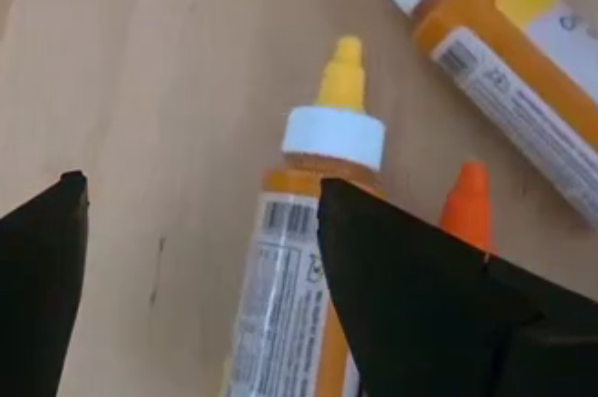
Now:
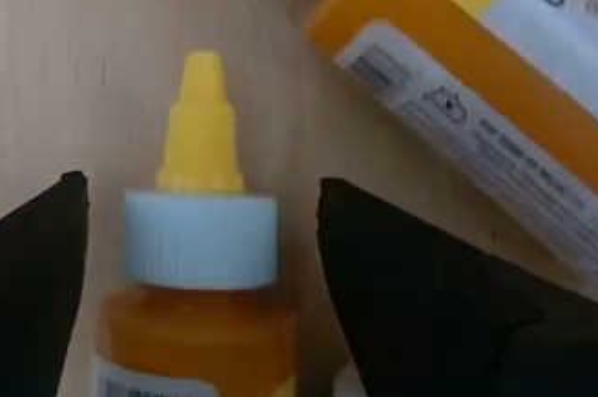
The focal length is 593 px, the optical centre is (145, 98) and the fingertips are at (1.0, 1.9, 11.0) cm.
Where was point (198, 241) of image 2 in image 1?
[334, 133]
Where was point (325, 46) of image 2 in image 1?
[426, 44]
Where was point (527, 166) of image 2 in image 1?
[543, 121]
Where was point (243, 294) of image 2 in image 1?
[359, 165]
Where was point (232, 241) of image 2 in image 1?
[355, 137]
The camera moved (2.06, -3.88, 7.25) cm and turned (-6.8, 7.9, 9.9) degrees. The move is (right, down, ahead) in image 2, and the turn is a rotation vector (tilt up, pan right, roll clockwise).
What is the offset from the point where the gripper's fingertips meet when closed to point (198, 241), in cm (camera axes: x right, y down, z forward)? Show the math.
Same point in image 1: (334, 133)
Lens distortion: small
With the camera's turn undone = (334, 133) rotated by (6.8, -7.9, -9.9) degrees = (245, 38)
Shift in y = 38 - 241 = -203 px
Pixels from centre = 38 - 98 = -60 px
Depth = (focal length · move down - pixels from centre · move ahead) / shift = (593 · (-3.88) - (-60) · 7.25) / (-203) = (-2300.84 - (-435)) / (-203) = -1865.84 / (-203) = 9.2 cm
Right of the camera = (x - centre x) · depth / focal length = (198 - 145) · 9.2 / 593 = 0.8 cm
Down from the camera = (y - centre y) · depth / focal length = (241 - 98) · 9.2 / 593 = 2.2 cm
From the fingertips = (right, down, depth) - fingertips = (0.8, 2.2, 9.2) - (1.0, 1.9, 11.0) = (-0.2, 0.3, -1.8) cm
If I closed now, would that point be between the fingertips? yes
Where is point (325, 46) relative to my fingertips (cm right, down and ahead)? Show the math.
Same point in image 1: (426, 44)
Lens distortion: small
With the camera's turn undone = (426, 44) rotated by (6.8, -7.9, -9.9) degrees = (318, -63)
Shift in y = -63 - 46 = -109 px
Pixels from centre = -63 - 98 = -161 px
Depth = (focal length · move down - pixels from centre · move ahead) / shift = (593 · (-3.88) - (-161) · 7.25) / (-109) = (-2300.84 - (-1167.25)) / (-109) = -1133.59 / (-109) = 10.4 cm
Right of the camera = (x - centre x) · depth / focal length = (325 - 145) · 10.4 / 593 = 3.2 cm
Down from the camera = (y - centre y) · depth / focal length = (46 - 98) · 10.4 / 593 = -0.9 cm
From the fingertips = (right, down, depth) - fingertips = (3.2, -0.9, 10.4) - (1.0, 1.9, 11.0) = (2.2, -2.8, -0.6) cm
If I closed now, would that point be between the fingertips? no
